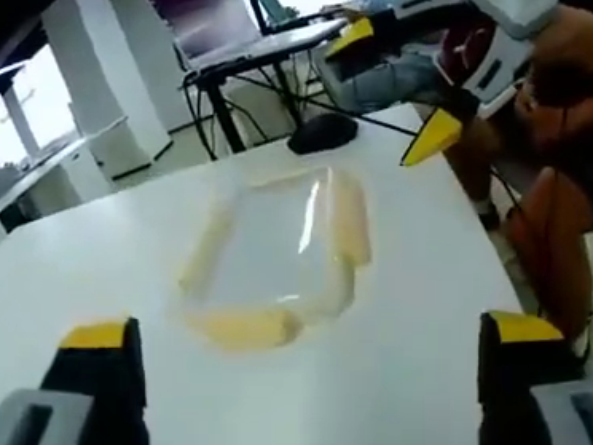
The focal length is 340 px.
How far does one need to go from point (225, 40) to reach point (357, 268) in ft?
2.064

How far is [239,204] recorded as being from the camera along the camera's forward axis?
0.398 meters

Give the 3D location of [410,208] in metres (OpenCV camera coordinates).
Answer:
(0.097, -0.010, 0.277)

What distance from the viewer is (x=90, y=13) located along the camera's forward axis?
2886 millimetres

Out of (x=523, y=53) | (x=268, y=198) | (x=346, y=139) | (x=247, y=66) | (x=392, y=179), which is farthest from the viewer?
(x=247, y=66)

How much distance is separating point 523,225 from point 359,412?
0.538 metres

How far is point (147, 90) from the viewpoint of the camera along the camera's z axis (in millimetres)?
4056

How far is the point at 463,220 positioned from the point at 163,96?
4.665 metres

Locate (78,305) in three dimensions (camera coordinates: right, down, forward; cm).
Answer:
(-25.7, 11.0, 33.3)

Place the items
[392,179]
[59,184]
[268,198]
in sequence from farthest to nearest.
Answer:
[59,184]
[268,198]
[392,179]

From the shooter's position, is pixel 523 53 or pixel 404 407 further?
pixel 523 53

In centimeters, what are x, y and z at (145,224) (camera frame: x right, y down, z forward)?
(-21.9, 0.9, 45.9)

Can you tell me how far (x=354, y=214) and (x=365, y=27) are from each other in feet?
0.518

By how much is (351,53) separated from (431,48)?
4.849 ft

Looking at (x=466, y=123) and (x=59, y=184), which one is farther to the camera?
(x=59, y=184)

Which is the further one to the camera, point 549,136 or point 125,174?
point 125,174

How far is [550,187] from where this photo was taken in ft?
1.636

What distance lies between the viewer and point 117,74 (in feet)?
10.891

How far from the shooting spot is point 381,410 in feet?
0.499

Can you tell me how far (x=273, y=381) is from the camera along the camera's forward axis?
190 millimetres

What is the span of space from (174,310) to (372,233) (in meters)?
0.182

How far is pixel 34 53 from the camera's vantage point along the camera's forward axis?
134.12 inches

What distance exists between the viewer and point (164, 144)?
13.204ft
